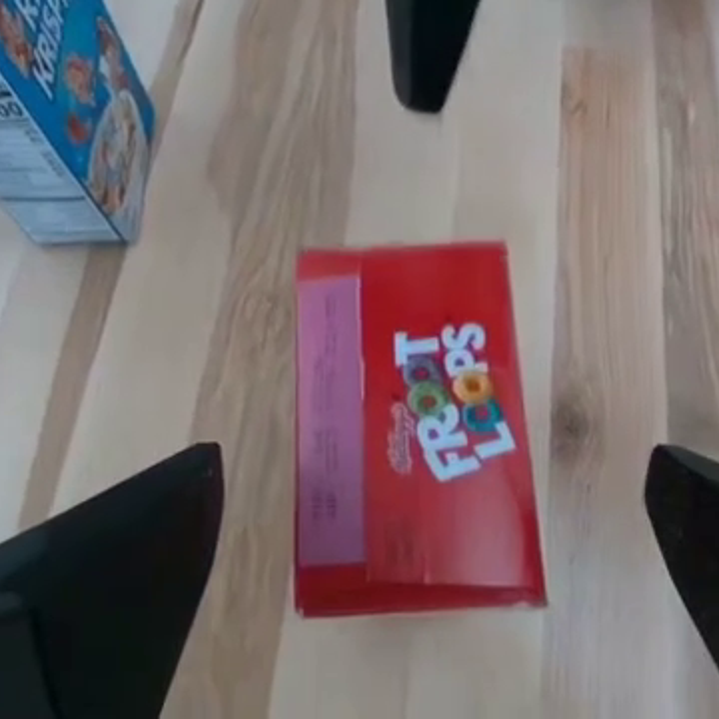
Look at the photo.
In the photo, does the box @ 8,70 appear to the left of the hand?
yes
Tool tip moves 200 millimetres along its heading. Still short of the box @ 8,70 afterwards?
no
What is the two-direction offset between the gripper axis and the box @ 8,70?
left: 120 millimetres, up: 70 millimetres
